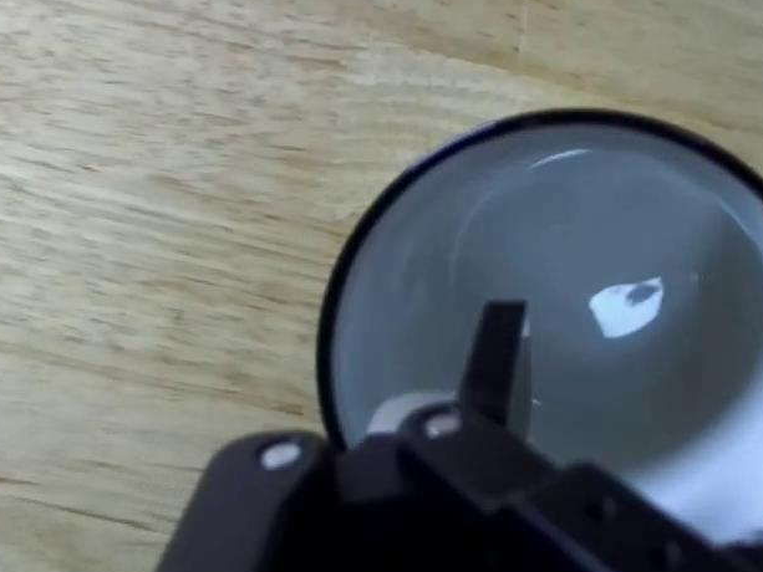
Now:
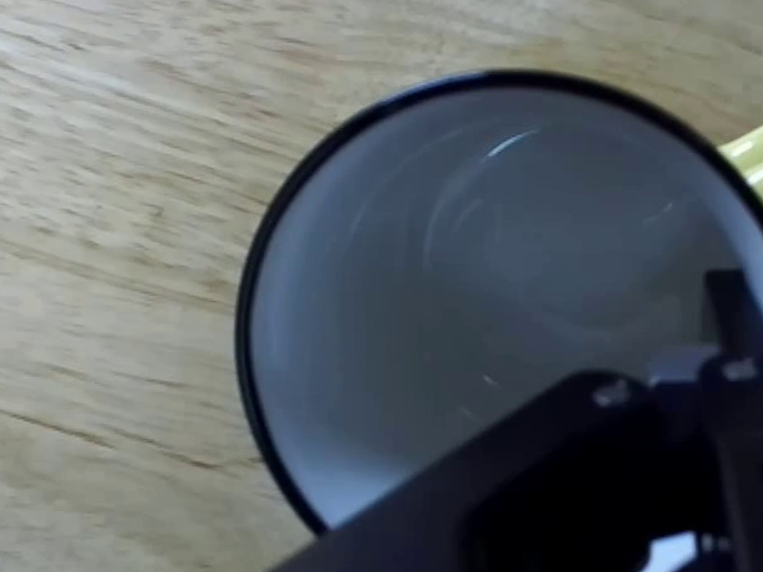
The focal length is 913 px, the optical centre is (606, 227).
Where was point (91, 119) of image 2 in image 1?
[107, 234]
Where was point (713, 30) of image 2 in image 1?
[686, 110]
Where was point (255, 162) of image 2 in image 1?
[264, 262]
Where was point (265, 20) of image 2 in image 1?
[262, 131]
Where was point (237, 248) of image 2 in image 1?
[253, 342]
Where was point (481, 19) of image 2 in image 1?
[465, 115]
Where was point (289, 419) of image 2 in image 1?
hidden
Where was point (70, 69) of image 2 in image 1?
[83, 188]
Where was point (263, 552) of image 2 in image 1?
out of view
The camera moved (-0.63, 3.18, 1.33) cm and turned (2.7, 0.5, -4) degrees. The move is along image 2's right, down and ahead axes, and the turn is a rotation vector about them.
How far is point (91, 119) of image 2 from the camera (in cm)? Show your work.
Match in image 1: (107, 234)
Lens distortion: small
Corrected for the turn = (107, 234) rotated by (-2.7, -0.5, 4) degrees = (96, 242)
Disparity in y = 242 - 119 = 123 px
Pixels from centre = 242 - 227 = 15 px
Depth = (focal length * move down - pixels from centre * move ahead) / disparity = (913 * 3.18 - 15 * 1.33) / 123 = (2903.34 - 19.95) / 123 = 2883.39 / 123 = 23.4 cm
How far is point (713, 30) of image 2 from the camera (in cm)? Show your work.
Match in image 1: (686, 110)
Lens distortion: small
Corrected for the turn = (686, 110) rotated by (-2.7, -0.5, 4) degrees = (684, 159)
Disparity in y = 159 - 30 = 129 px
Pixels from centre = 159 - 227 = -68 px
Depth = (focal length * move down - pixels from centre * move ahead) / disparity = (913 * 3.18 - (-68) * 1.33) / 129 = (2903.34 - (-90.44)) / 129 = 2993.78 / 129 = 23.2 cm
